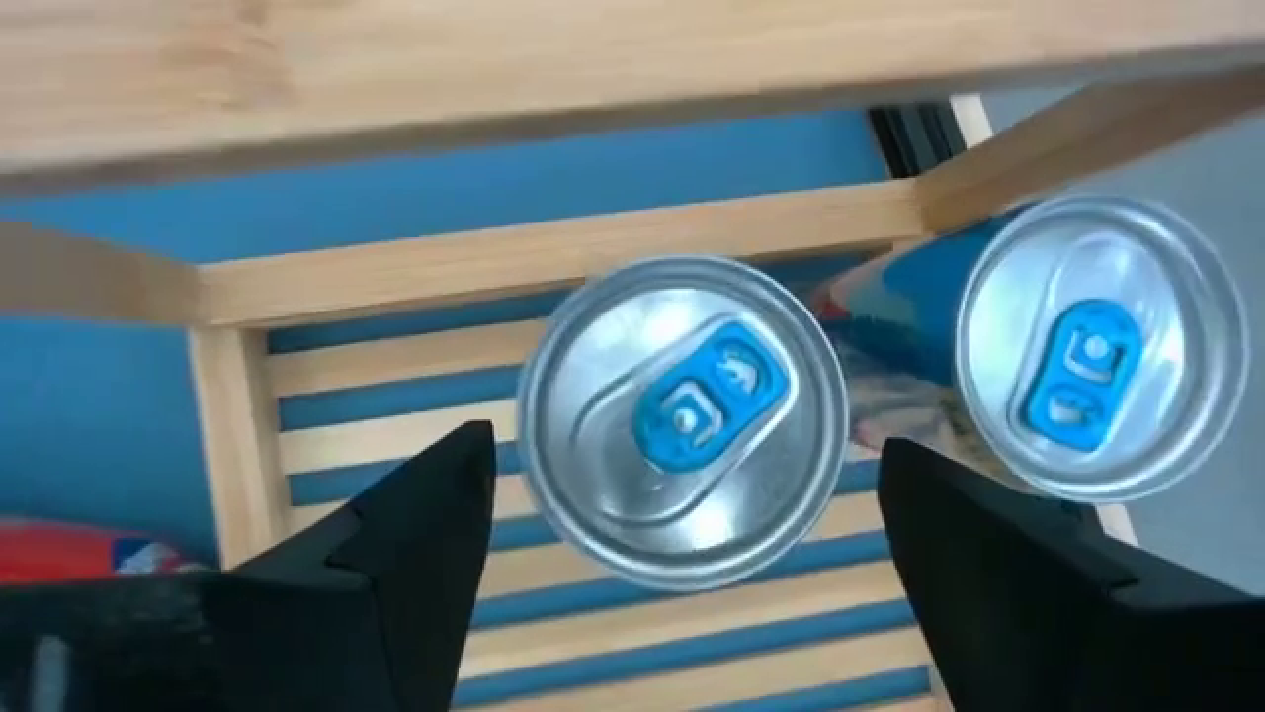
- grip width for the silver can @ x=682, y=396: 2.0 inches
